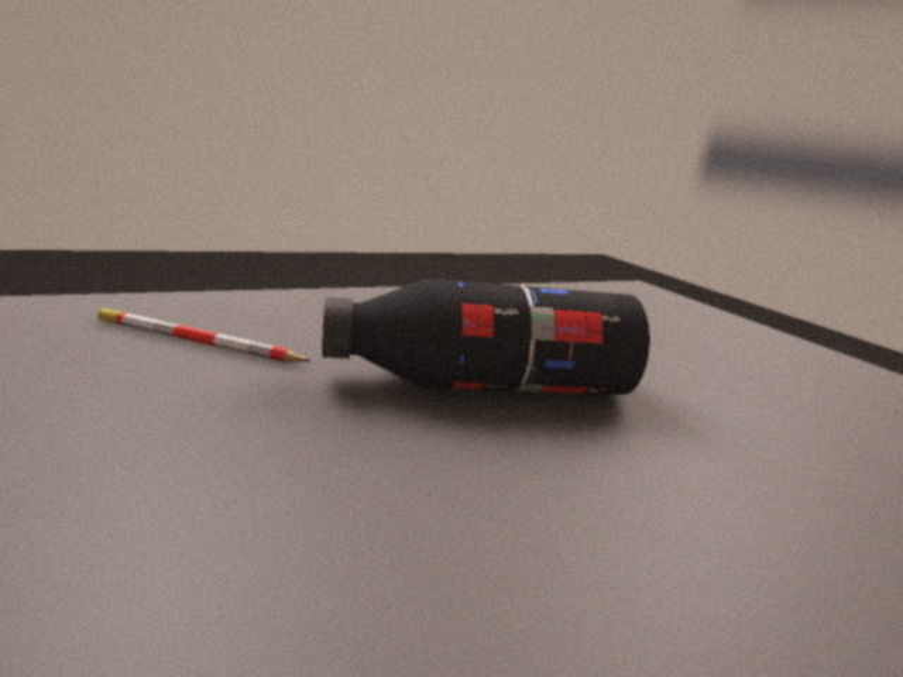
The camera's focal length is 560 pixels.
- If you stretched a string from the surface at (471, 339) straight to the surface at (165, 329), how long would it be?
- 173 millimeters
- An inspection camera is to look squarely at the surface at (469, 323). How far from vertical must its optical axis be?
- 59 degrees
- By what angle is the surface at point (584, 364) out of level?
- 86 degrees
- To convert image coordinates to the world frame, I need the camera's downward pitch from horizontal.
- 20 degrees
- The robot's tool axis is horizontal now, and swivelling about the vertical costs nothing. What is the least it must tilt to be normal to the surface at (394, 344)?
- 1 degree
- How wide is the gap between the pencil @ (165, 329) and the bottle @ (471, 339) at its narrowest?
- 13 millimeters
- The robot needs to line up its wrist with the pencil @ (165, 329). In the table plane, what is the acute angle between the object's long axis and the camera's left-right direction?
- 16 degrees
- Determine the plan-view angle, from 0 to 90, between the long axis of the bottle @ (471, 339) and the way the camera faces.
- 79 degrees
